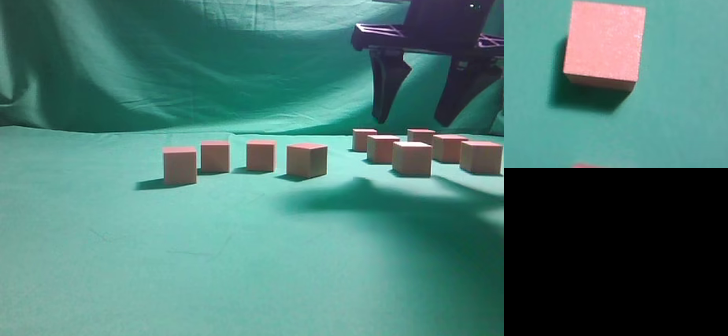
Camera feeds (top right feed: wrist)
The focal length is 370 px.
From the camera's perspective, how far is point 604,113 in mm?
178

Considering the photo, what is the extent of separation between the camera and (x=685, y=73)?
7.20 inches

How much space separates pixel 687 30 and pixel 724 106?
0.132 ft

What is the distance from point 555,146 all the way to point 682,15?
0.089m

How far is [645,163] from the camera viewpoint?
0.175m

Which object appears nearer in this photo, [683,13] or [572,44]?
[572,44]

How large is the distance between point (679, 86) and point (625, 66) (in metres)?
0.041

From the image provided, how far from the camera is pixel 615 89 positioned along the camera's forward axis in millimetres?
179

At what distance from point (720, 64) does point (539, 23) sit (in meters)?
0.090

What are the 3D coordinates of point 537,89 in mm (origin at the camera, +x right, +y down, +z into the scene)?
(-38, 3, 179)

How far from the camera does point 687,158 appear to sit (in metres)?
0.176

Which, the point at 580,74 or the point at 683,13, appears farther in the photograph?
the point at 683,13

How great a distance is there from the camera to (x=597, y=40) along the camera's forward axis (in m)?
0.153

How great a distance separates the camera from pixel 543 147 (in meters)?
0.175

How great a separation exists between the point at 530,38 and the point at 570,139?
2.10 inches

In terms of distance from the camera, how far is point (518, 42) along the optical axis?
0.183 m

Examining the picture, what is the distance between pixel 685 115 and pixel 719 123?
1.6cm

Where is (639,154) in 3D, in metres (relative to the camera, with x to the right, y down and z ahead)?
(0.011, 0.033, 0.176)

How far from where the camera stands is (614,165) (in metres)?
0.175

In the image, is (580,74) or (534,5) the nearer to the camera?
(580,74)

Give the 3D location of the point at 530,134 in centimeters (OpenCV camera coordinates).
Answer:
(-4.1, 2.4, 17.6)
